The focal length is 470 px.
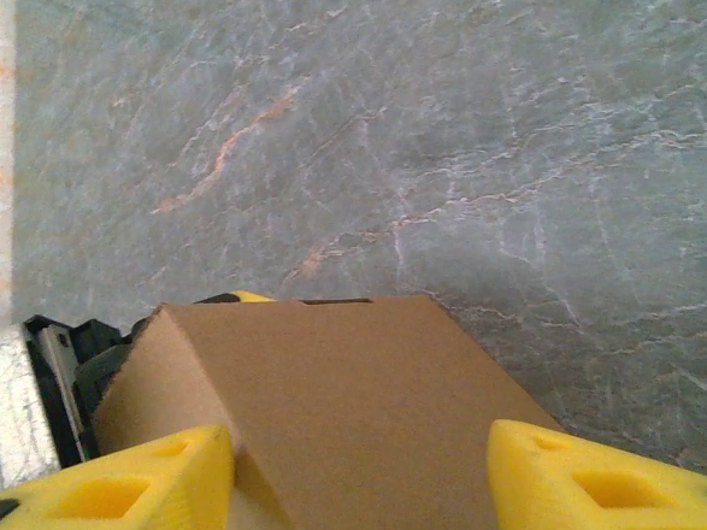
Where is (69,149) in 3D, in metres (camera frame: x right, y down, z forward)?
(-0.302, -0.122, 0.497)

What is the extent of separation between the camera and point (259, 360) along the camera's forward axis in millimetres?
129

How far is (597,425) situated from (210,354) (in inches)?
5.88

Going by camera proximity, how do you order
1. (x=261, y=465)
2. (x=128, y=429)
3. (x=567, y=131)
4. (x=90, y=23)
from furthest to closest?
(x=90, y=23) > (x=567, y=131) > (x=128, y=429) > (x=261, y=465)

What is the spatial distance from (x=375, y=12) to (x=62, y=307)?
46.1 cm

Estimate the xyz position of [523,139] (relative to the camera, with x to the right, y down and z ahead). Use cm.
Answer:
(7.2, -5.3, 19.8)

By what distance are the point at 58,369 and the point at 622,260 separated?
0.20m

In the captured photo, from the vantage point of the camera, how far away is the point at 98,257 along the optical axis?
45.5 centimetres

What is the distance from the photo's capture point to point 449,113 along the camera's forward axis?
8.61 inches

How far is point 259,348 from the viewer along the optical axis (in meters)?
0.13

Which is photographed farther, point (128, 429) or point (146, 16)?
point (146, 16)

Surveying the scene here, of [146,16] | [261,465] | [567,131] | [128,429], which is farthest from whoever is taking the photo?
[146,16]

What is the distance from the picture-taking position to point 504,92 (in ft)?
0.66

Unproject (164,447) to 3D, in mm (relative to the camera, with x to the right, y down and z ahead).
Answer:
(-32, 31, 80)

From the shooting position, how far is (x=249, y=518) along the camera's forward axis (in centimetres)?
10.3

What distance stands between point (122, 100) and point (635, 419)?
0.45 meters

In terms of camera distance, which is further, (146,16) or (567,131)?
(146,16)

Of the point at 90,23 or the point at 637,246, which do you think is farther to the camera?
the point at 90,23

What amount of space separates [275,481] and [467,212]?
0.486 feet

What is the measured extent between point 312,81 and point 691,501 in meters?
0.26

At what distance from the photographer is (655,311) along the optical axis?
0.551 ft

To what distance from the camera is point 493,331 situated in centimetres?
20.6

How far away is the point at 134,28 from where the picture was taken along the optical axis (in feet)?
1.33
